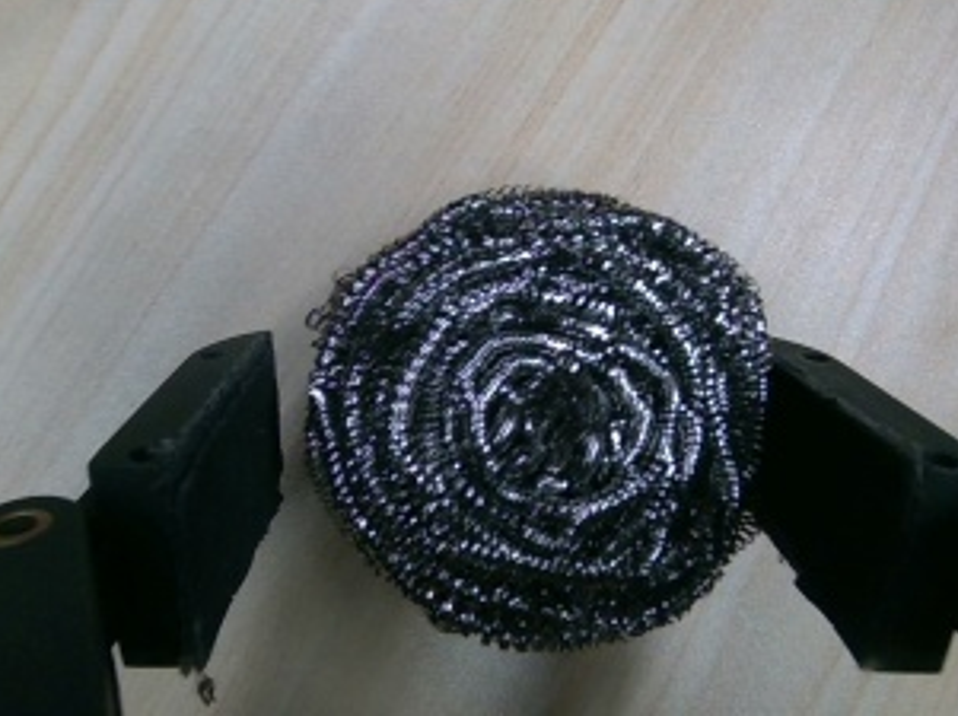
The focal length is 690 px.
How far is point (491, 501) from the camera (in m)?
0.077
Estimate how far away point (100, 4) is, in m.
0.122
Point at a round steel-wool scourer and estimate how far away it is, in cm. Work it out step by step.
Position in the image: (533, 421)
Edges: (526, 648), (548, 193)
Span in the image = √((548 − 526)² + (648 − 193)²) = 456 px
Real span ≈ 5.5 cm
Distance = focal length × real span ÷ span in the image = 690 × 5.5 ÷ 456 = 8.3 cm
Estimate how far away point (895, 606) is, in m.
0.067
